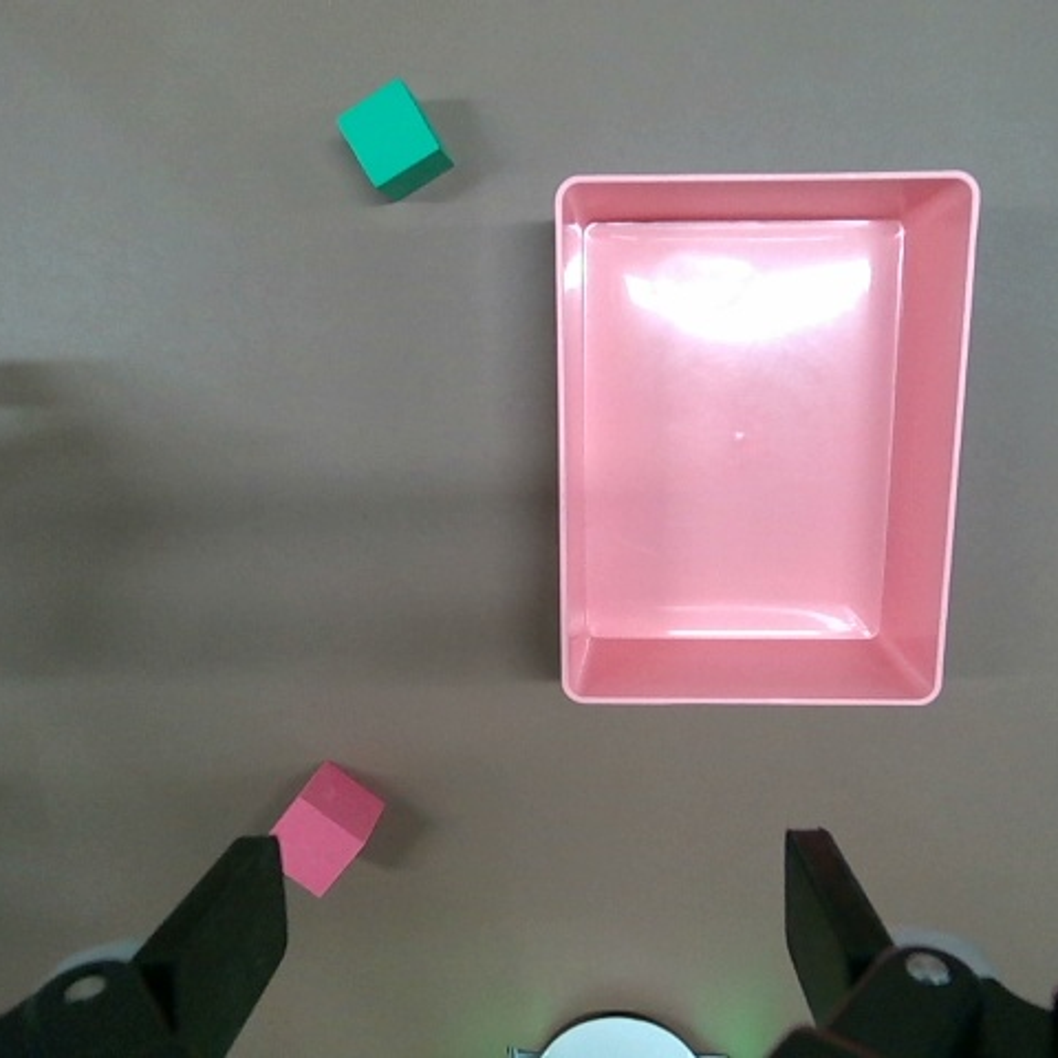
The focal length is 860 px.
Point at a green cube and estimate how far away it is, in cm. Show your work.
Location: (389, 131)
Endpoints: (359, 162), (427, 121)
Size in pixels = sqrt((427 - 359)**2 + (162 - 121)**2) = 79 px
Actual size ~ 5.0 cm
Depth = focal length * actual size / size in pixels = 860 * 5.0 / 79 = 54.4 cm
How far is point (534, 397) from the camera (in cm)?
61.2
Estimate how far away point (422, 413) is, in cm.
61.7
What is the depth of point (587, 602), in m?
0.637
